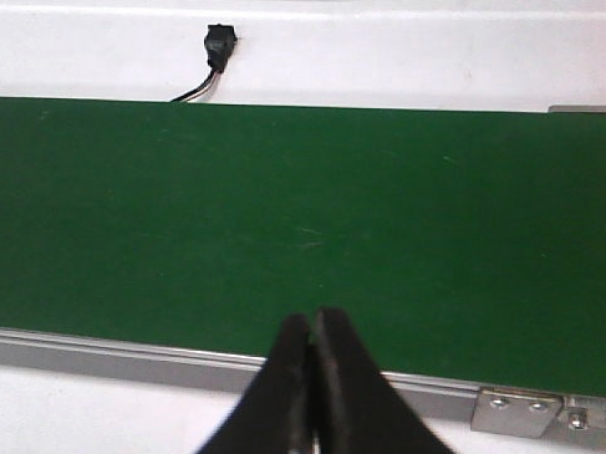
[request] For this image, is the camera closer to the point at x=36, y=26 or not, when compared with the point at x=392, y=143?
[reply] No
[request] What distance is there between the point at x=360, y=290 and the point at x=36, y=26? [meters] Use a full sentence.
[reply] A straight line from the point at x=360, y=290 to the point at x=36, y=26 would be 0.409 m long.
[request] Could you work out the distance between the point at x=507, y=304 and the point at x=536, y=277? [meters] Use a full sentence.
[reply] The point at x=536, y=277 lies at a distance from the point at x=507, y=304 of about 0.019 m.
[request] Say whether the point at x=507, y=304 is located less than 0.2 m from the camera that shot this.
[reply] No
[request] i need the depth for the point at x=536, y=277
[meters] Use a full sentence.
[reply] Looking through the camera, the point at x=536, y=277 is about 0.282 m away.
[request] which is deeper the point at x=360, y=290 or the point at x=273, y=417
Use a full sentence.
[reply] From the camera's viewpoint, the farther of the point at x=360, y=290 and the point at x=273, y=417 is the point at x=360, y=290.
